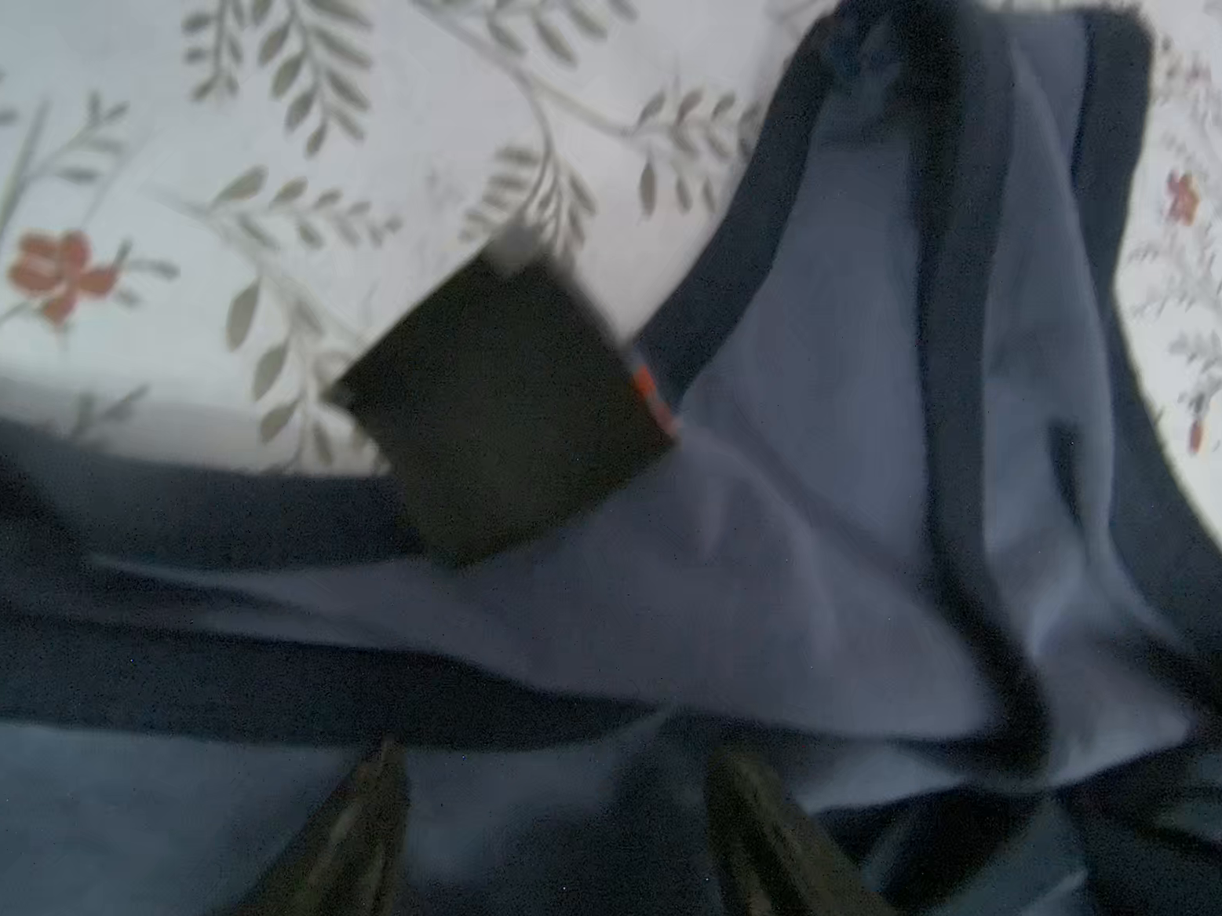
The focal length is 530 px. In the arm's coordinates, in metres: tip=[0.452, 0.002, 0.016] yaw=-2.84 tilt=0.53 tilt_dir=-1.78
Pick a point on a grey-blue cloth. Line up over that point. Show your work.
Grey-blue cloth: at (908, 583)
Spot straight below the gripper: (567, 746)
Error right in the image ≈ 0.073 m
Error up in the image ≈ 0.026 m
Image right, in the arm's axes = (cos(yaw), sin(yaw)) = (cos(-2.84), sin(-2.84)) = (-0.955, -0.297)
Image up, in the arm's axes = (-sin(yaw), cos(yaw)) = (0.297, -0.955)
Move = error right · image right + error up · image up = 0.073 · (-0.955, -0.297) + 0.026 · (0.297, -0.955) = (-0.062, -0.047) m
Goal = tip + move = (0.452, 0.002) + (-0.062, -0.047) = (0.390, -0.045) m
Length of the move = √((-0.062)² + (-0.047)²) = 0.078 m
Lined up already (within 0.02 m)? 0.078 ≥ 0.02, so no
